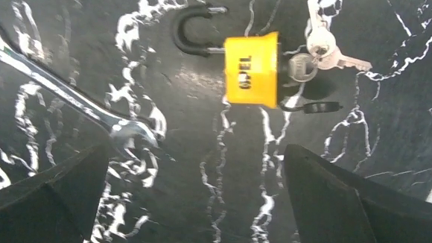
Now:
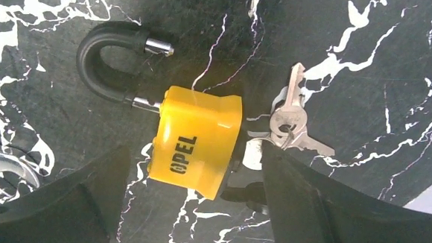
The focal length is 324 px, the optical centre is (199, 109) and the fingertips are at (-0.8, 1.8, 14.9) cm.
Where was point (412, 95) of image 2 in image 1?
out of view
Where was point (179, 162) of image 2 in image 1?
[244, 78]
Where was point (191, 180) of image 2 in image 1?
[256, 93]
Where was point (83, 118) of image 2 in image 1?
[180, 81]
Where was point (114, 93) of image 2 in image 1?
[195, 48]
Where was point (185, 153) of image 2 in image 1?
[246, 70]
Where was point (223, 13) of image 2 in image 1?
out of view
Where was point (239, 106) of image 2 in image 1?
[275, 33]
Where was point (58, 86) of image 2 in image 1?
[163, 60]
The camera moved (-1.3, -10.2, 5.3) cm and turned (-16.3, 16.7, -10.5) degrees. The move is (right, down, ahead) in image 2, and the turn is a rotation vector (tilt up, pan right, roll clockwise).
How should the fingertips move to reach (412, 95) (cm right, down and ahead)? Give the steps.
Match in image 1: out of view, so can't triangulate
Depth ≈ 15.5 cm
Right of the camera = (x - centre x) · depth / focal length = (412 - 199) · 15.5 / 324 = 10.2 cm
Down from the camera = (y - centre y) · depth / focal length = (95 - 109) · 15.5 / 324 = -0.7 cm
From the fingertips = (right, down, depth) - fingertips = (10.2, -0.7, 15.5) - (-0.8, 1.8, 14.9) = (11.0, -2.5, 0.6) cm
Between the fingers? no
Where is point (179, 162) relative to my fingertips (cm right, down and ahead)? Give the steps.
Match in image 1: (244, 78)
Lens distortion: small
With the camera's turn undone = (244, 78) rotated by (16.3, -16.7, 10.5) degrees = (163, -20)
Shift in y = -20 - 162 = -182 px
Pixels from centre = -20 - 109 = -129 px
Depth = (focal length · move down - pixels from centre · move ahead) / shift = (324 · (-10.2) - (-129) · 5.3) / (-182) = (-3304.8 - (-683.7)) / (-182) = -2621.1 / (-182) = 14.4 cm
Right of the camera = (x - centre x) · depth / focal length = (179 - 199) · 14.4 / 324 = -0.9 cm
Down from the camera = (y - centre y) · depth / focal length = (162 - 109) · 14.4 / 324 = 2.4 cm
From the fingertips = (right, down, depth) - fingertips = (-0.9, 2.4, 14.4) - (-0.8, 1.8, 14.9) = (-0.1, 0.6, -0.5) cm
Between the fingers? yes
